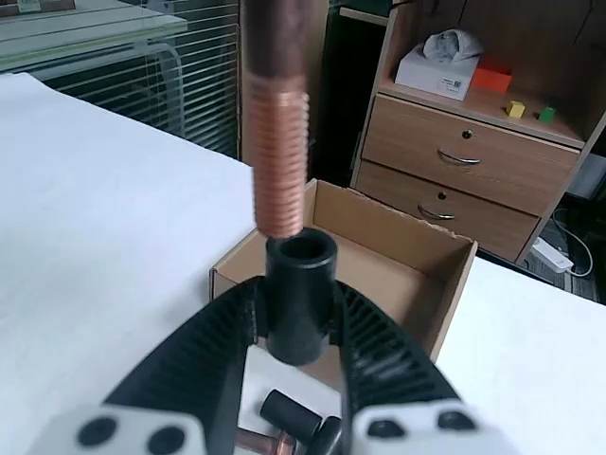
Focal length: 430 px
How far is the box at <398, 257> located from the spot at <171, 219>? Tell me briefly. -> Close to 21.5 cm.
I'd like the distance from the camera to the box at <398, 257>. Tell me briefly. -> The box at <398, 257> sits about 39.6 cm away.
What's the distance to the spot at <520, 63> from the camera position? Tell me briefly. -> 126.4 cm, roughly.
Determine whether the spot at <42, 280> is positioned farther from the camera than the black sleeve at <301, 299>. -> Yes
